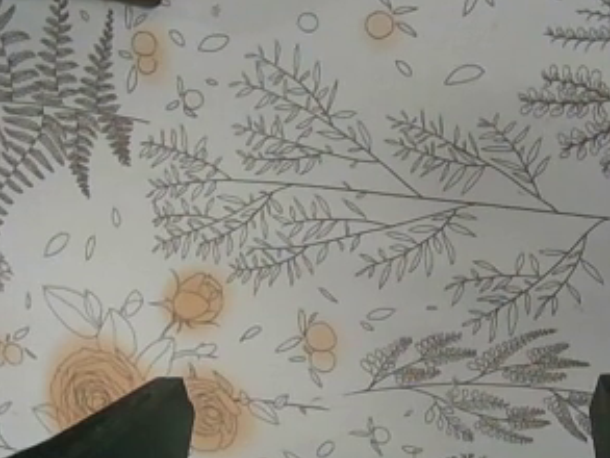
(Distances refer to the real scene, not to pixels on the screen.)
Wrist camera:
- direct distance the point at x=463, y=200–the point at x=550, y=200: 2.6 centimeters
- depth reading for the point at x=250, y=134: 26.3 centimeters
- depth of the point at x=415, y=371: 25.1 centimeters
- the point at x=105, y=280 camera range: 28.9 centimeters
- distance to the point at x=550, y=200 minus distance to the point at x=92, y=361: -6.3 centimeters
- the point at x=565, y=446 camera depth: 23.6 centimeters
